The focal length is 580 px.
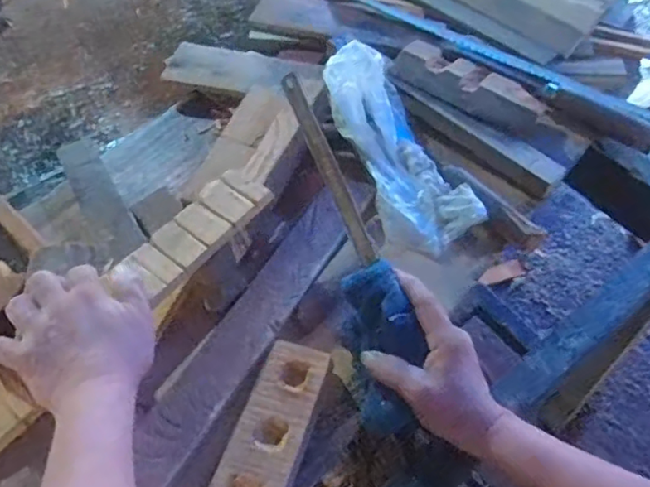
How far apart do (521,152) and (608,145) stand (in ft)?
0.422

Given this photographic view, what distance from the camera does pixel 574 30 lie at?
700 mm

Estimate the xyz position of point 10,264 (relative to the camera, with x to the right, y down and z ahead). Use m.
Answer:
(-0.302, 0.019, 0.590)

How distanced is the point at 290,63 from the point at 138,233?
0.278 meters

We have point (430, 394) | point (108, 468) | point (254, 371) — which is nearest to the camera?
point (108, 468)

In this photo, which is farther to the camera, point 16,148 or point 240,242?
point 16,148

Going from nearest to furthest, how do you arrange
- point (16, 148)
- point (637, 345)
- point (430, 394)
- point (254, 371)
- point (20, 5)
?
1. point (430, 394)
2. point (254, 371)
3. point (637, 345)
4. point (16, 148)
5. point (20, 5)

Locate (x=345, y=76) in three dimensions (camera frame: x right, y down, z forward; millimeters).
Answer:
(22, -178, 604)

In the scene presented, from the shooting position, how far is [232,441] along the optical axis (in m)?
0.448

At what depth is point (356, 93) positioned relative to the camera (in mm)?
600

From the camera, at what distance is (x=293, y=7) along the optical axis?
783 mm

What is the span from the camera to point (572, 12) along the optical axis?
2.324ft

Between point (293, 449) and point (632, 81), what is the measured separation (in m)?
0.586

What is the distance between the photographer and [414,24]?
722 mm

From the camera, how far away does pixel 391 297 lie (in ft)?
1.500

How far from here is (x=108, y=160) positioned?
663 millimetres

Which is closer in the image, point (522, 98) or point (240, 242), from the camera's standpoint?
point (240, 242)

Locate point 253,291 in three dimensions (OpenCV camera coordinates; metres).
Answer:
(-0.064, 0.044, 0.537)

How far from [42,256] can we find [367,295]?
1.003 feet

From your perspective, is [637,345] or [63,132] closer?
[637,345]

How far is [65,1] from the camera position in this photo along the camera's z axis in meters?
2.131

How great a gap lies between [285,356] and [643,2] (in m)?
2.390

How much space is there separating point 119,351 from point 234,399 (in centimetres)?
10.4
